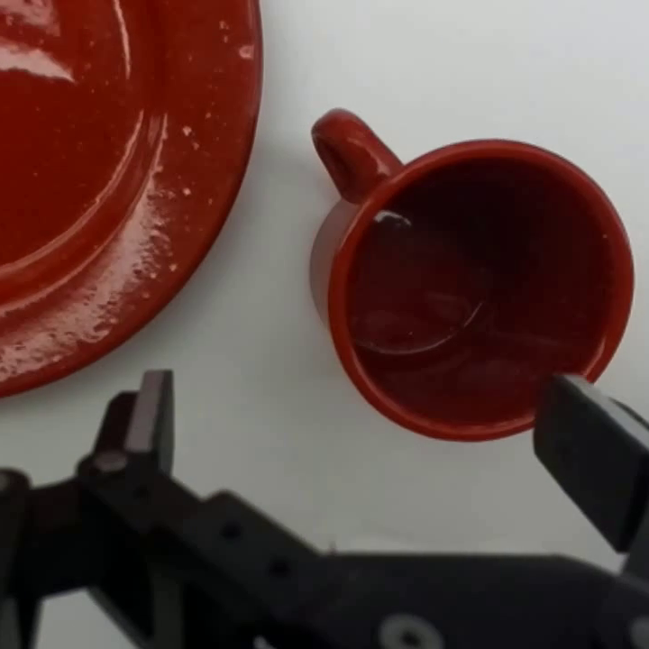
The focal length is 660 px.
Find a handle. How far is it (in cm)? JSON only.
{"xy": [360, 163], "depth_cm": 21.3}
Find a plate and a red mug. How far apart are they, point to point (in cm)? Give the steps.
Plate: pixel (4, 235), depth ≈ 26.9 cm
Red mug: pixel (472, 271), depth ≈ 27.5 cm
Gap in the image plane ≈ 19.3 cm
Depth gap = 27.5 - 26.9 = 0.6 cm
Total distance = √(gap in the image plane² + depth gap²) = √(19.3² + 0.6²) = 19.3 cm
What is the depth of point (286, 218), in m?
0.27
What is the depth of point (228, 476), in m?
0.29
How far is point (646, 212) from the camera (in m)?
0.28
